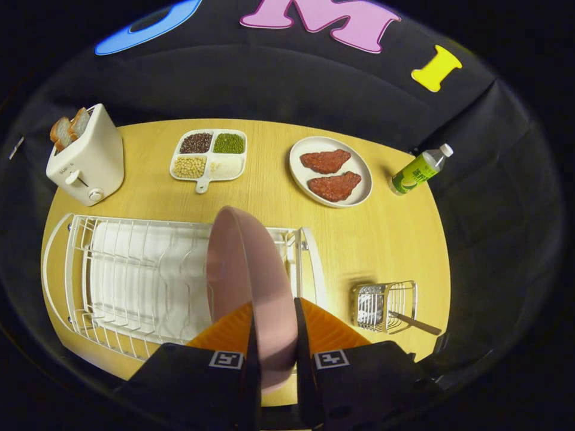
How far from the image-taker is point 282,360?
7.0 centimetres

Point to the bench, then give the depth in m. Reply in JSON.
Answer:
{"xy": [372, 239], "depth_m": 0.393}

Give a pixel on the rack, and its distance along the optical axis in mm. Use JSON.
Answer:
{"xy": [132, 281], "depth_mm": 239}

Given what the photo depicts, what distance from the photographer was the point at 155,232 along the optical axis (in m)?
0.284

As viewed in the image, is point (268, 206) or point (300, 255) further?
point (268, 206)

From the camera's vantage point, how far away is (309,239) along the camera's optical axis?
0.244 meters

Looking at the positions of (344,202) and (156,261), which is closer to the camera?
(156,261)

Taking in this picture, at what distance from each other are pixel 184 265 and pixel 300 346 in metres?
0.265

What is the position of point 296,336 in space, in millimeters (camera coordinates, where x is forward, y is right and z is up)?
(83, 5, -71)

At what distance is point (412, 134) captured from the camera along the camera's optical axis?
63.5cm

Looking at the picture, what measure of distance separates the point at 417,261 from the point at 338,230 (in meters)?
0.243

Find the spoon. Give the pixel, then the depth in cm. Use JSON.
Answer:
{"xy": [412, 322], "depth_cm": 22.6}

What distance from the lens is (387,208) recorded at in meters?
0.440

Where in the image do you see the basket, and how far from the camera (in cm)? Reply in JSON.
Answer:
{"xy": [385, 306], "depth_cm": 23.8}

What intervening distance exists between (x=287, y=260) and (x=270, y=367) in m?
0.257

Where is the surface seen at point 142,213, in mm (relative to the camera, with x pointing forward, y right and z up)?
(300, -273, 8)

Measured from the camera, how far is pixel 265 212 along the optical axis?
363 mm

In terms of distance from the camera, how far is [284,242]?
0.331 meters

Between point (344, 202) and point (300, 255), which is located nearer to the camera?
point (300, 255)

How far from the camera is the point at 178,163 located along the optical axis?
35.3 centimetres

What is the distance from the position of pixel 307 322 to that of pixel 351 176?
1.313 ft
